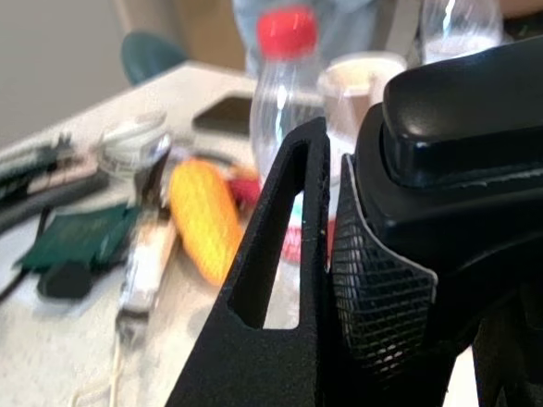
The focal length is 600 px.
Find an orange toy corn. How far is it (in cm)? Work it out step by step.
Position in the image: (200, 194)
Edge pixels: (179, 231), (237, 210)
Apparent size = √((237 − 179)² + (231 − 210)²) = 62 px
Real size ≈ 4.9 cm
Distance = focal length × real size ÷ apparent size = 600 × 4.9 ÷ 62 = 47.4 cm
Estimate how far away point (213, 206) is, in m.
0.482
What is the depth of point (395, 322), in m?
0.084
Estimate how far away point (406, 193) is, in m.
0.079
